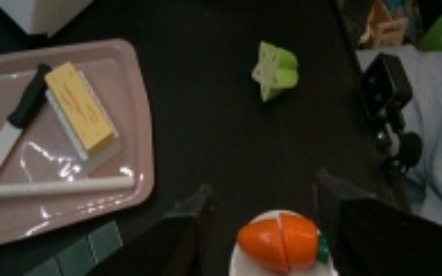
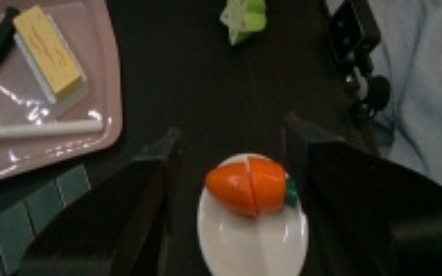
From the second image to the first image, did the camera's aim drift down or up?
up
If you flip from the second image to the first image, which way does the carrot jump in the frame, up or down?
down
